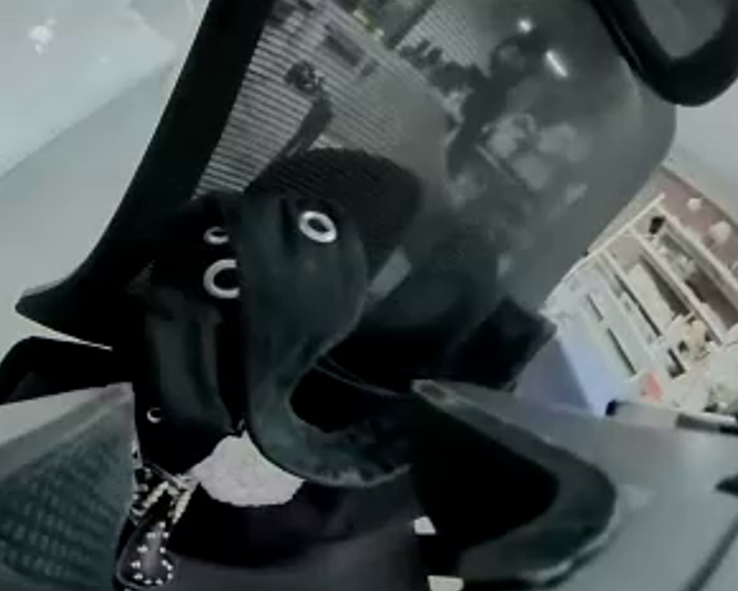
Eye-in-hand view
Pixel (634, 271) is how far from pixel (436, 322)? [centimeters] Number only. 500.1
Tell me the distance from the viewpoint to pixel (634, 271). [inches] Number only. 170.7
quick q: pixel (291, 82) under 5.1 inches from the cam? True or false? False.
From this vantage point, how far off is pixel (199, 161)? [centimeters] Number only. 19.9
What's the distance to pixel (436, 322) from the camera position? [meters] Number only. 0.398
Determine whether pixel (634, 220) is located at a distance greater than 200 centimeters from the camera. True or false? True.
